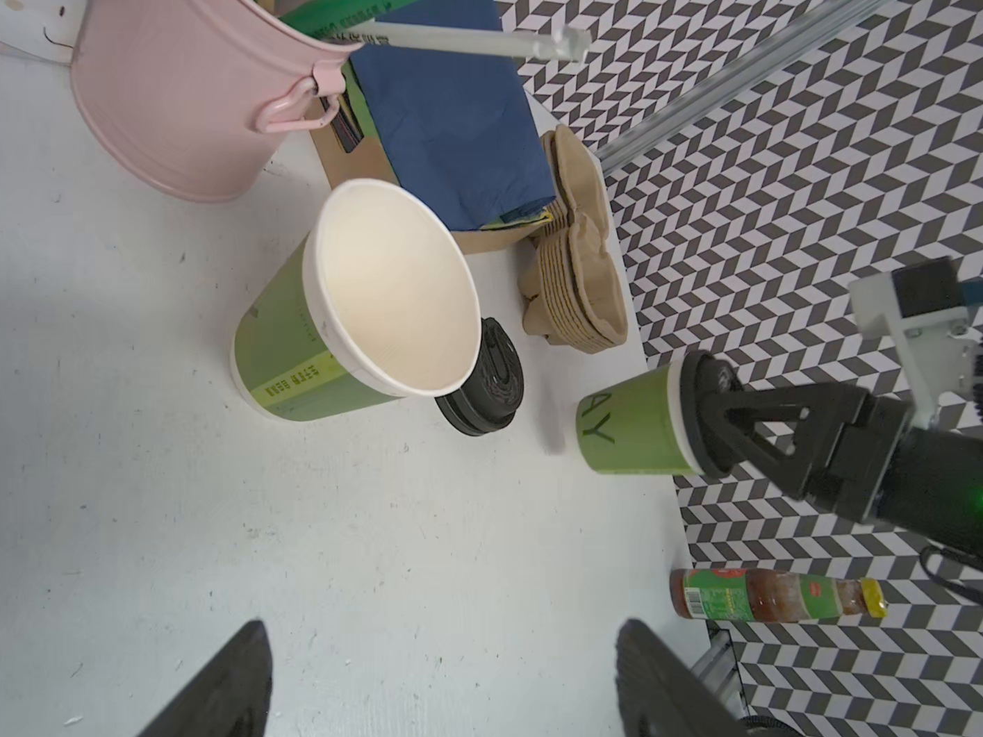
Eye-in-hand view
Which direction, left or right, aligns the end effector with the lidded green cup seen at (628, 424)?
right
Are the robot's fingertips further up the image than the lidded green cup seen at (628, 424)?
no
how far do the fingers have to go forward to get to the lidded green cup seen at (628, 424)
around 26 cm
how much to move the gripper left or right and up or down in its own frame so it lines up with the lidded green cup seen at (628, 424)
right 16 cm, down 12 cm
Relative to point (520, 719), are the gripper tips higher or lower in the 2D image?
higher
